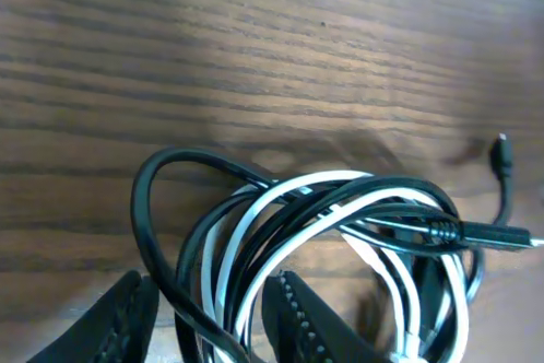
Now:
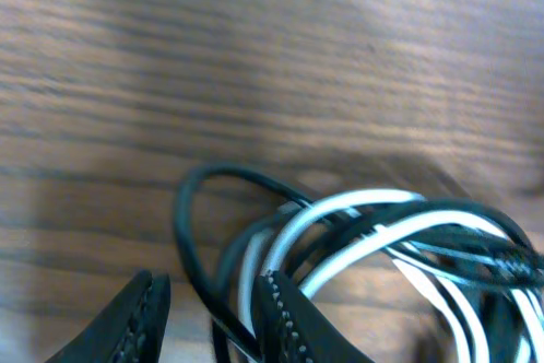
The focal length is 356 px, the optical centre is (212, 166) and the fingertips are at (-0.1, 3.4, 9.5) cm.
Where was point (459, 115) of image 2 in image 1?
[399, 91]
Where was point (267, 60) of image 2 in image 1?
[219, 36]
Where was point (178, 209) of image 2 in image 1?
[136, 200]
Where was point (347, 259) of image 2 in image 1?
[304, 237]
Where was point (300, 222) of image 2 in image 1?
[259, 204]
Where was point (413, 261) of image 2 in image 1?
[359, 234]
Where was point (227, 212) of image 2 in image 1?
[180, 195]
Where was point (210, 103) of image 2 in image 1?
[161, 82]
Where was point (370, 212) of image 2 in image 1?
[325, 192]
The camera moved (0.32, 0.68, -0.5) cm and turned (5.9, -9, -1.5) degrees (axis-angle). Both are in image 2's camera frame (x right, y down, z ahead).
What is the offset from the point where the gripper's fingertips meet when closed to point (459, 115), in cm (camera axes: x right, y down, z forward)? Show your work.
In image 1: (399, 91)
Lens distortion: small, but the parallax is too slight for a reliable depth
Depth by eye ≈ 15.9 cm
Right of the camera ≈ 11.2 cm
Down from the camera ≈ -2.3 cm
Offset = (right, down, depth) - fingertips = (11.2, -2.3, 15.9) - (-0.1, 3.4, 9.5) = (11.3, -5.7, 6.4) cm
Between the fingers? no
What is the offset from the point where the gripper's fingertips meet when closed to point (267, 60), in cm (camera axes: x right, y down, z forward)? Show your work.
In image 1: (219, 36)
Lens distortion: small
With the camera's turn undone = (219, 36) rotated by (-5.9, 9, 1.5) degrees = (277, 75)
Shift in y = 75 - 60 = 15 px
Pixels from centre = 75 - 166 = -91 px
Depth = (focal length × move down - pixels from centre × move ahead) / shift = (356 × 0.68 - (-91) × (-0.5)) / 15 = (242.08 - 45.5) / 15 = 196.58 / 15 = 13.1 cm
Right of the camera = (x - centre x) × depth / focal length = (267 - 212) × 13.1 / 356 = 2.0 cm
Down from the camera = (y - centre y) × depth / focal length = (60 - 166) × 13.1 / 356 = -3.9 cm
Offset = (right, down, depth) - fingertips = (2.0, -3.9, 13.1) - (-0.1, 3.4, 9.5) = (2.1, -7.3, 3.6) cm
Between the fingers? no
